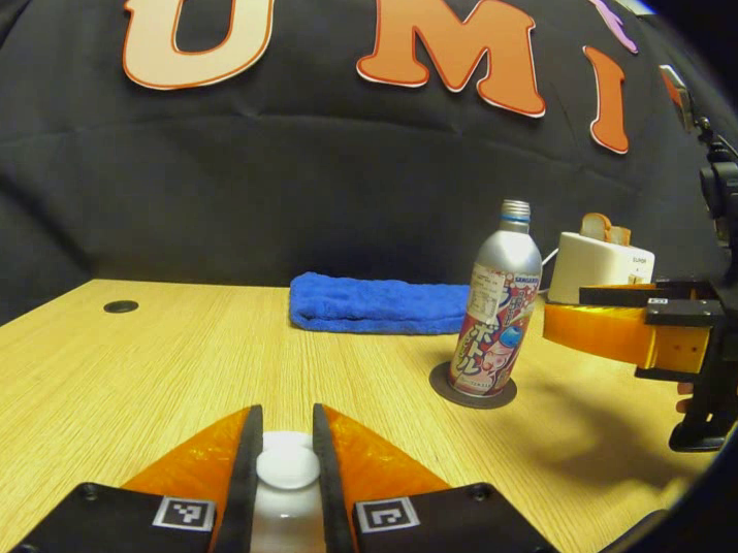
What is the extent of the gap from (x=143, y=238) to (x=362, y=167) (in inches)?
16.27

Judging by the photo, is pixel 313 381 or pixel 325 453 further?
pixel 313 381

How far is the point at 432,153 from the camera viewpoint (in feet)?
1.72

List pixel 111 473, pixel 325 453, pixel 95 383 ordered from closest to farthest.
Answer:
1. pixel 325 453
2. pixel 111 473
3. pixel 95 383

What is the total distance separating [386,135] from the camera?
50.2cm

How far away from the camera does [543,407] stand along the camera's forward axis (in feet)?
0.94

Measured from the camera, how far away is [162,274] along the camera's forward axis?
1.726 feet

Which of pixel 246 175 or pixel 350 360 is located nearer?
pixel 350 360

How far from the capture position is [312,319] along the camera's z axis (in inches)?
17.69

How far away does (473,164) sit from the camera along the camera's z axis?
0.53m

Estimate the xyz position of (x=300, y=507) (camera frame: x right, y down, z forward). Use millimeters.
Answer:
(-15, 83, 79)

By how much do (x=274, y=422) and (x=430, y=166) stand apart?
19.33 inches

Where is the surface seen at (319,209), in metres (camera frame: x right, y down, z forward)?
(-0.080, -0.127, 0.539)

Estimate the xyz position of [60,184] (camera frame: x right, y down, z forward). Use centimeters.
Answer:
(-54.5, -20.3, 38.2)

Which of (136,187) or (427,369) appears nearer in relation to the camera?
(427,369)

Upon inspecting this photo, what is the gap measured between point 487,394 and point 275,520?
0.28 meters

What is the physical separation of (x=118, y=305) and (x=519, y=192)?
0.74 metres

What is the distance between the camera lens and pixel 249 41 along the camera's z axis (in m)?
0.39

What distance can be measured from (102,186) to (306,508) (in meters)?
0.62

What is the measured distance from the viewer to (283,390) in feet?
0.94

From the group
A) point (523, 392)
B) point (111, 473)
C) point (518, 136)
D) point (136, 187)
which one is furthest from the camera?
point (518, 136)

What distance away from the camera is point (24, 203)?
0.35 meters

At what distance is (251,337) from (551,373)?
1.279 feet
